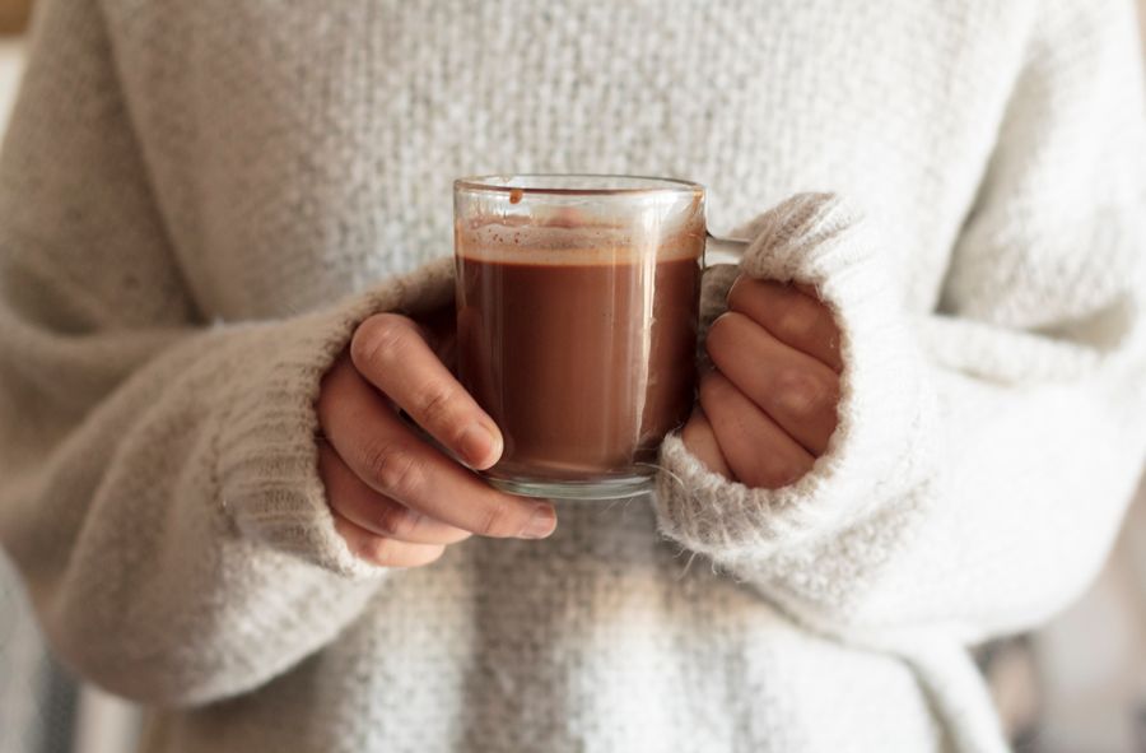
Is the glass mug at [581, 322] in excess of 29 cm from the lens? Return a boolean. true
Is pixel [741, 328] in excess of 30 cm from the lens? Return a boolean. true
Is pixel [349, 105] in excess of 100 cm from the lens? Return a boolean. false
Is pixel [974, 42] in excess of 40 cm from the lens? Return a boolean. true
Is pixel [199, 484] in excess of 100 cm from the lens? Return a boolean. false
